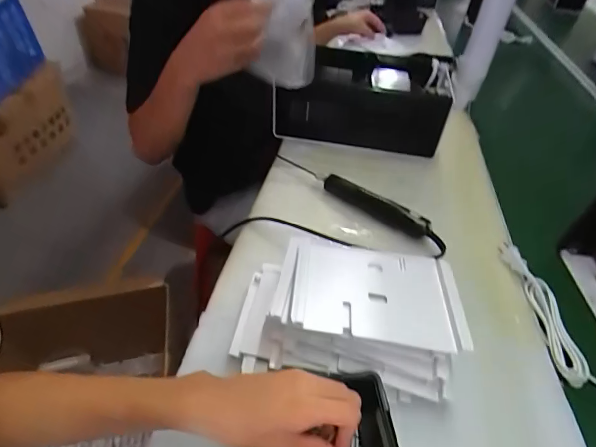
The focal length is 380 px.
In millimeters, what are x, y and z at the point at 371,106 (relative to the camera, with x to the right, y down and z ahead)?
(127, -202, 655)

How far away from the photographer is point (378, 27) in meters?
0.90

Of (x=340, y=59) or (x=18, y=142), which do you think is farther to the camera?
(x=18, y=142)

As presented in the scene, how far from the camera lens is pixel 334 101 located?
666 mm

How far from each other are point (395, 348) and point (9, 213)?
70.98 inches

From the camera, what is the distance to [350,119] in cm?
70.5

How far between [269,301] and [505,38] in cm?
144.3

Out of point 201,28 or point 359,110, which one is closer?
point 201,28

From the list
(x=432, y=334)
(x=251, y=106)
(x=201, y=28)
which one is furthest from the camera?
(x=251, y=106)

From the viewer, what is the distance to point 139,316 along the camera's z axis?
0.88 meters

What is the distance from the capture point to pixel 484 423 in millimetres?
395

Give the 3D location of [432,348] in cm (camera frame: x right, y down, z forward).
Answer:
(13.8, 12.9, 39.1)

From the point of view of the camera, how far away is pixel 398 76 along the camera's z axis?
2.586ft

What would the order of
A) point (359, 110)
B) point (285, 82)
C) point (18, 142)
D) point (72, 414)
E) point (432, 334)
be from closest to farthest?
point (72, 414), point (432, 334), point (285, 82), point (359, 110), point (18, 142)

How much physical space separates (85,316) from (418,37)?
1273 mm

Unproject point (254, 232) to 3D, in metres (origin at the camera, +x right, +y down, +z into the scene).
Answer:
(-0.070, 0.014, 0.607)

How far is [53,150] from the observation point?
1678 mm

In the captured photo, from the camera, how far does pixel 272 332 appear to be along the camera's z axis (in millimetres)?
420

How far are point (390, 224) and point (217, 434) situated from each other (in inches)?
16.48

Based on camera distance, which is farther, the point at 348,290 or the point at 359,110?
the point at 359,110

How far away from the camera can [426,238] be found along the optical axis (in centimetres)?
59.6

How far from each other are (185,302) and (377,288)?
1.22 meters

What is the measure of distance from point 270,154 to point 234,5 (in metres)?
0.48
